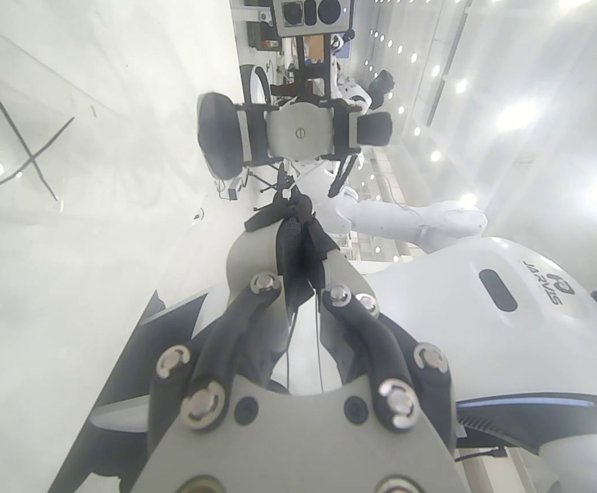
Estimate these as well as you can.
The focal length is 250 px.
distance from camera to the spot at (x=7, y=467)	7.9 inches.
the spot at (x=417, y=153) range from camera	215.9 inches.
camera-to-spot at (x=577, y=232) distance	113.2 inches.
farther from viewpoint the spot at (x=137, y=86) vs the spot at (x=212, y=233)	The spot at (x=212, y=233).
